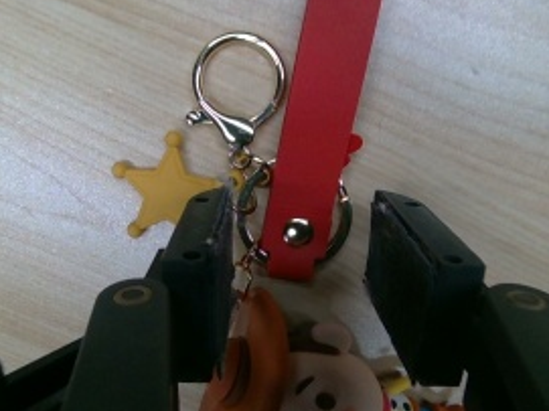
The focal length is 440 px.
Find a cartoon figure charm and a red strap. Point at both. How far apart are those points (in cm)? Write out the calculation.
Cartoon figure charm: pixel (302, 387), depth: about 10.2 cm
Red strap: pixel (327, 90), depth: about 9.0 cm
Difference in the image plane: about 6.6 cm
Depth difference = 10.2 - 9.0 = 1.2 cm
Total distance = sqrt(difference in the image plane^2 + depth difference^2) = sqrt(6.6^2 + 1.2^2) = 6.7 cm
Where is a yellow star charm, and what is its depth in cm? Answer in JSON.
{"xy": [167, 185], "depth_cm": 11.7}
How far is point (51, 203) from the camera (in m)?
0.119
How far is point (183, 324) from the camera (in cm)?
7.4
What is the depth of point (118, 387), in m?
0.052
